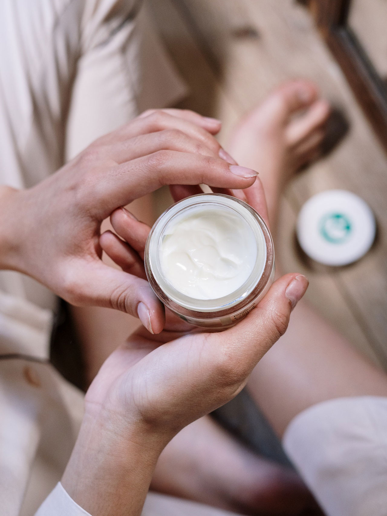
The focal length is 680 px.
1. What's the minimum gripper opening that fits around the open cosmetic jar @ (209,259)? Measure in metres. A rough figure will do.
0.06 m
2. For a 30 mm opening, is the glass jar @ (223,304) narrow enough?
no
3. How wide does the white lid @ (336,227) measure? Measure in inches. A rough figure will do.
2 in
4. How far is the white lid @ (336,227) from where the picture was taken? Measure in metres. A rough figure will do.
0.53 m
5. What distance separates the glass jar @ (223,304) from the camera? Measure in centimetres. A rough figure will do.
30 cm
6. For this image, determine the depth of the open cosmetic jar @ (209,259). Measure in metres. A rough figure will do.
0.33 m
